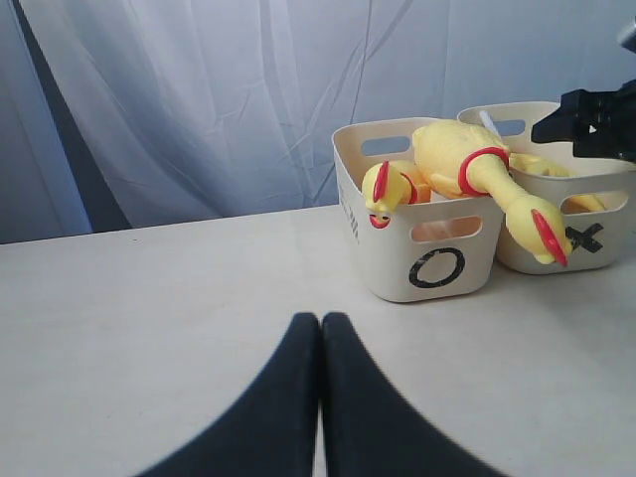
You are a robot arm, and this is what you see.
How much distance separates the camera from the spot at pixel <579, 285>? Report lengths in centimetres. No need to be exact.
60 cm
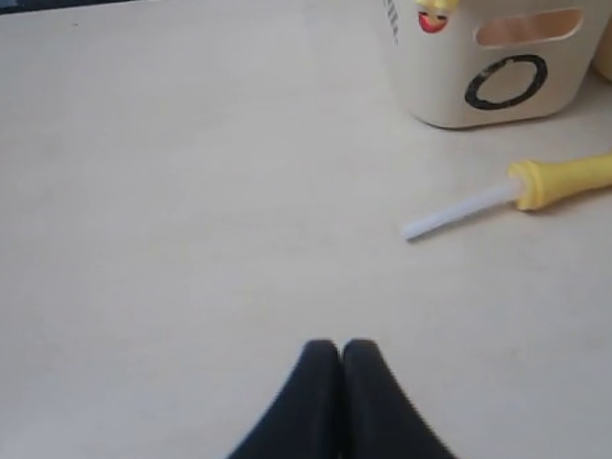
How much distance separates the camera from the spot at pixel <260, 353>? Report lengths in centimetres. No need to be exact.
44 cm
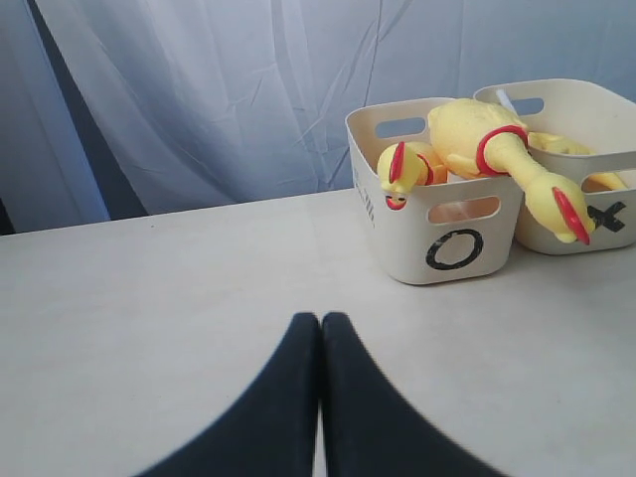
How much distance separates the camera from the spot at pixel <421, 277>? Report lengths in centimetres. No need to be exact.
57 cm
